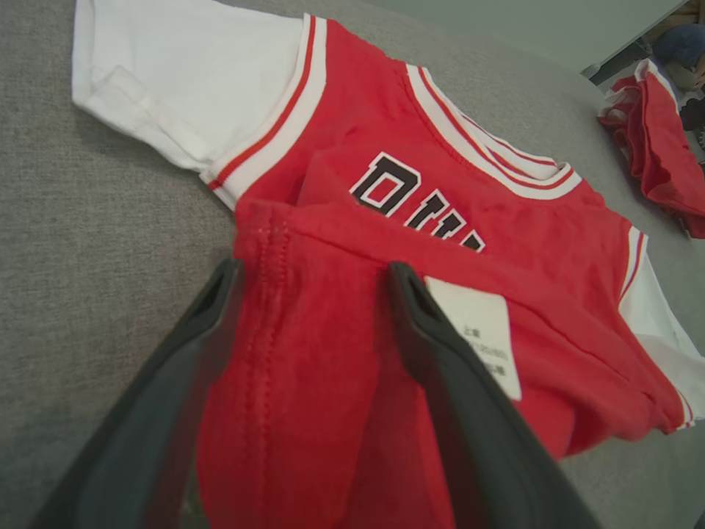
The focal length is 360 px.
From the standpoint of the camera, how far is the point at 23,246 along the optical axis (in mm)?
96

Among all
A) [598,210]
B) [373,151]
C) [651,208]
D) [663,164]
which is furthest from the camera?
[651,208]

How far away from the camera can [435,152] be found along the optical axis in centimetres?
19.6

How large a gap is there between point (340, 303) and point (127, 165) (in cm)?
9.6

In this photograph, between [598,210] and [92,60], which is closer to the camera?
[92,60]

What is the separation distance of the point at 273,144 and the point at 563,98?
36.8 cm

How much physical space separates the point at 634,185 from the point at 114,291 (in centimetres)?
45.7

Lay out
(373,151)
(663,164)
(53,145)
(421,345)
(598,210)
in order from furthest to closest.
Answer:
(663,164) > (598,210) > (373,151) > (53,145) > (421,345)

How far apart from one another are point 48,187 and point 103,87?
3.8 centimetres

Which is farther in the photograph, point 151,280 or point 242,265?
point 151,280

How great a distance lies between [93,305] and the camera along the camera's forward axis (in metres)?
0.102

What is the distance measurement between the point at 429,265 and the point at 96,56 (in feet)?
0.483

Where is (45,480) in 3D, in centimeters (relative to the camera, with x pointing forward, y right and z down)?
(8.5, -8.2, 5.9)

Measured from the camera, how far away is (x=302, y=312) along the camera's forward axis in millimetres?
90

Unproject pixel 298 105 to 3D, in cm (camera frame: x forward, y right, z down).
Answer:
(16.4, -2.5, -7.5)

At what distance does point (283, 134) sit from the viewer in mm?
152

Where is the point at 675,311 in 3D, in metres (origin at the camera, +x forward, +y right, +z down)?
(0.334, 0.278, 0.041)

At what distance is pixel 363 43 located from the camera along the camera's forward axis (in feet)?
0.703

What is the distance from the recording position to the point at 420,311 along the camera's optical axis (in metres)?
0.084

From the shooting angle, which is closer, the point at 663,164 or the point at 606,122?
the point at 663,164

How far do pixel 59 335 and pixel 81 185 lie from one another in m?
0.052

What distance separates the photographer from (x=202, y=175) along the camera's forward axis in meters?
0.128

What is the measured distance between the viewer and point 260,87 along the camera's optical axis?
0.159 meters
